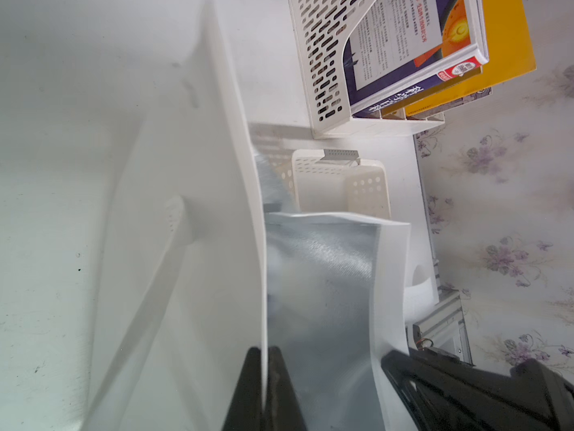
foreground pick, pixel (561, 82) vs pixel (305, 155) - pixel (305, 155)
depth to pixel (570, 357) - 0.665 m
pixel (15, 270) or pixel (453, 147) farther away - pixel (453, 147)
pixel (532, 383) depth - 0.171 m
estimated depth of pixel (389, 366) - 0.180 m
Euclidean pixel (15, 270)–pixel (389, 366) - 0.343 m
